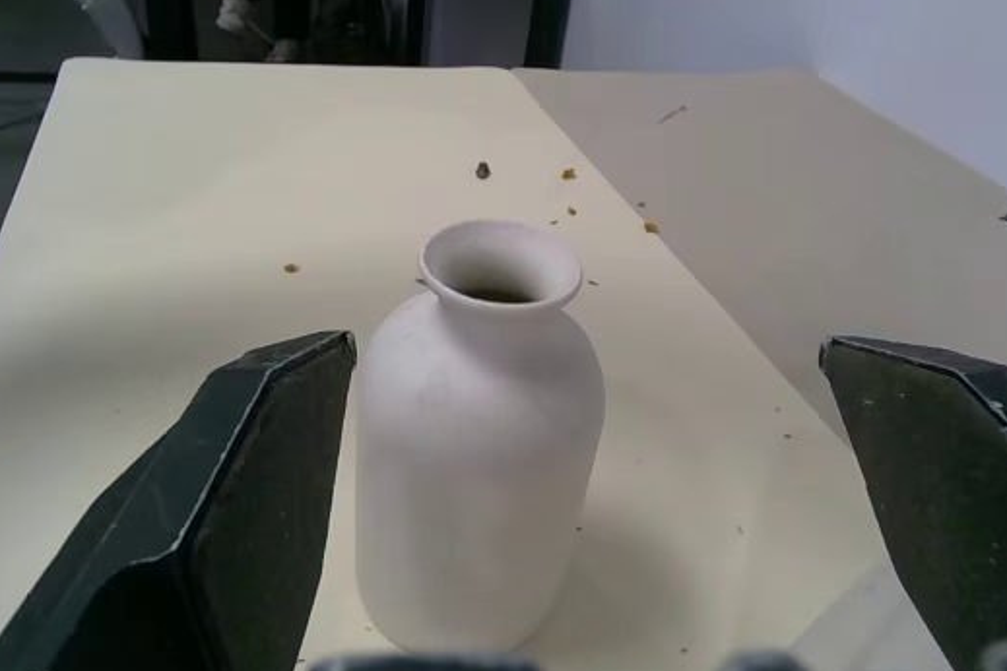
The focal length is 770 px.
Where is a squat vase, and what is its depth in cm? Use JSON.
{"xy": [478, 456], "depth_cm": 21.0}
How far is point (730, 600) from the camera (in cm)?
30.0
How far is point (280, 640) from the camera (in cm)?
7.3
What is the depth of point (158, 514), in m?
0.060
